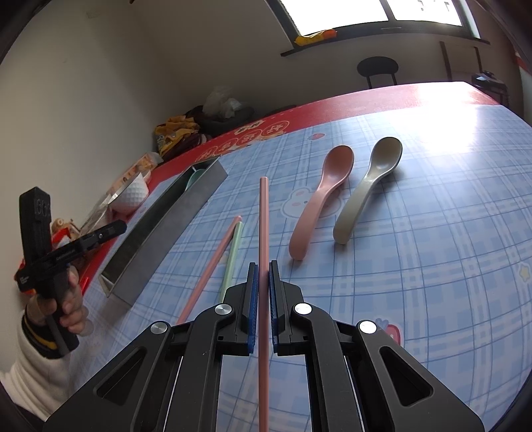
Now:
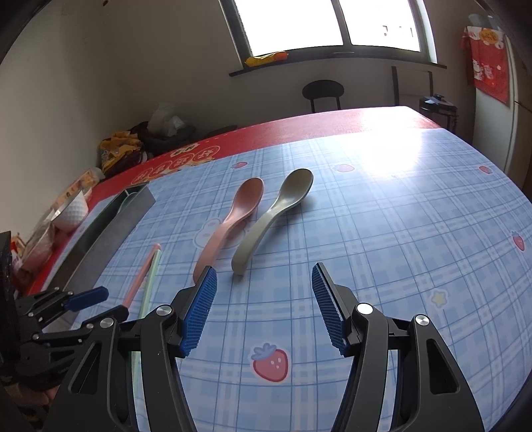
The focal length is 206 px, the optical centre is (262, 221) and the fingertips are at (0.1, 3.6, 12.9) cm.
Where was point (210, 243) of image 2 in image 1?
[307, 211]
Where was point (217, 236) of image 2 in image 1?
[315, 203]
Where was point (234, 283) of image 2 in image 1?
[337, 254]
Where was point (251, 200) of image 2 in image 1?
[343, 168]
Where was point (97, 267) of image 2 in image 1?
[164, 243]
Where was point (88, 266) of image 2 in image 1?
[154, 244]
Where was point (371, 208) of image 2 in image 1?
[460, 179]
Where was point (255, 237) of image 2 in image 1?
[358, 203]
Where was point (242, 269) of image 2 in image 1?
[347, 237]
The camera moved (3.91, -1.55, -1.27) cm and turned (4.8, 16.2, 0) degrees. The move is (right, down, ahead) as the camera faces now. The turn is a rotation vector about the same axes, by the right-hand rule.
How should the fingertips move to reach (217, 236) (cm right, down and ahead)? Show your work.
Match in image 1: (315, 203)
Lens distortion: small
Without the rotation = (315, 203) rotated by (-4.8, -16.2, 0) degrees = (256, 221)
Parallax in x = 256 − 217 = 39 px
Pixels from centre = 256 − 262 = -6 px
Depth = (focal length × move right − pixels from centre × move ahead) / parallax = (206 × 3.91 − (-6) × (-1.27)) / 39 = (805.46 − 7.62) / 39 = 797.84 / 39 = 20.5 cm
Right of the camera = (x − centre x) × depth / focal length = (217 − 262) × 20.5 / 206 = -4.5 cm
Down from the camera = (y − centre y) × depth / focal length = (236 − 221) × 20.5 / 206 = 1.5 cm
From the fingertips = (right, down, depth) − fingertips = (-4.5, 1.5, 20.5) − (0.1, 3.6, 12.9) = (-4.6, -2.1, 7.6) cm
Would the fingertips close on that exact spot? no
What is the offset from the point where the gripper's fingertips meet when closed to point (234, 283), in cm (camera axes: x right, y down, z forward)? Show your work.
Match in image 1: (337, 254)
Lens distortion: too large to triangulate
Estimated depth ≈ 17.4 cm
Right of the camera ≈ -2.4 cm
Down from the camera ≈ 5.5 cm
From the fingertips = (right, down, depth) − fingertips = (-2.4, 5.5, 17.4) − (0.1, 3.6, 12.9) = (-2.5, 1.9, 4.5) cm
Would the fingertips close on that exact spot? no
